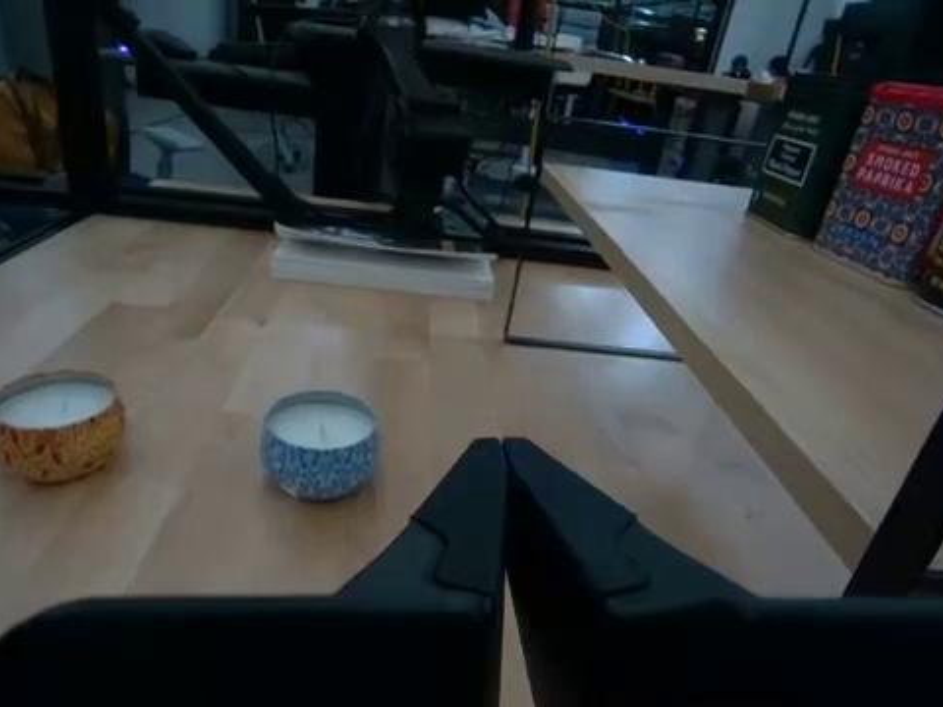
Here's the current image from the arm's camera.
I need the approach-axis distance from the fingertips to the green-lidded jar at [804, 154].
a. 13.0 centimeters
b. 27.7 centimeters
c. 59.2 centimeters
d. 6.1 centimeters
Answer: b
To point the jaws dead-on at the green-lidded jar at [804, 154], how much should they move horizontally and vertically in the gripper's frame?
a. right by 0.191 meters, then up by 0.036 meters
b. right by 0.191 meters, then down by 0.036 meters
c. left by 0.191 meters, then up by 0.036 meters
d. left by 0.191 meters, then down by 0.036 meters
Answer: a
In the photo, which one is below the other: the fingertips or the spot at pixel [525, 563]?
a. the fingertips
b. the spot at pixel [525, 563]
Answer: b
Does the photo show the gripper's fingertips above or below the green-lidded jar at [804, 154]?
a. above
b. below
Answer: b
